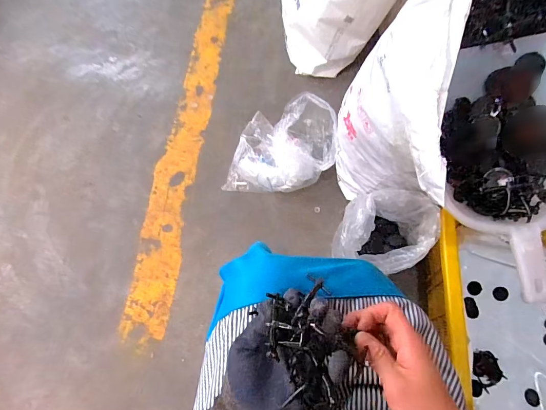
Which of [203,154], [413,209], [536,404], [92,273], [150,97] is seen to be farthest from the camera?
[150,97]

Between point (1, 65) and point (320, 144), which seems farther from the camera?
point (1, 65)

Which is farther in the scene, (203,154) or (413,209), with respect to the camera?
(203,154)

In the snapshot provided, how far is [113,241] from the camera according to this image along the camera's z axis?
1022 mm

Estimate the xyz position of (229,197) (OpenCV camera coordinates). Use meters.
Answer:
(-0.139, -0.025, 1.052)

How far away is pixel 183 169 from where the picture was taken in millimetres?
1104

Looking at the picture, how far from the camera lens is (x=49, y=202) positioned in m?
1.091

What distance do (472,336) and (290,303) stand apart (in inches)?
27.64

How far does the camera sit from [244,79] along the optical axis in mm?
1200

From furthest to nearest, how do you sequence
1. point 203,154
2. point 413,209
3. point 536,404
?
point 203,154
point 536,404
point 413,209

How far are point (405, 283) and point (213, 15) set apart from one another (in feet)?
4.188

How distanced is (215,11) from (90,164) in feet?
2.685

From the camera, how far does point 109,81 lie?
1.284 metres

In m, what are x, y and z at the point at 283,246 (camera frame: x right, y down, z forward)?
(0.030, 0.120, 0.958)

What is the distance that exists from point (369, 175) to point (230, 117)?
56.5 centimetres

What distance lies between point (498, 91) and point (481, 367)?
657mm

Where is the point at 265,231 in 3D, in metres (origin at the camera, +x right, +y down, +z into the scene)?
(-0.022, 0.081, 0.988)

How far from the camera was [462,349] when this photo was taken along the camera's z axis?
1.865ft

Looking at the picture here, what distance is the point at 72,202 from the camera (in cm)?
108.1

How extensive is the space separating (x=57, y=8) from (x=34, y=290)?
122.7 centimetres

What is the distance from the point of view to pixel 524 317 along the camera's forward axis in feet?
2.686

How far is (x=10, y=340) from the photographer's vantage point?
0.911m

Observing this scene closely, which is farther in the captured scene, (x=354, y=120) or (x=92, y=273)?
(x=92, y=273)
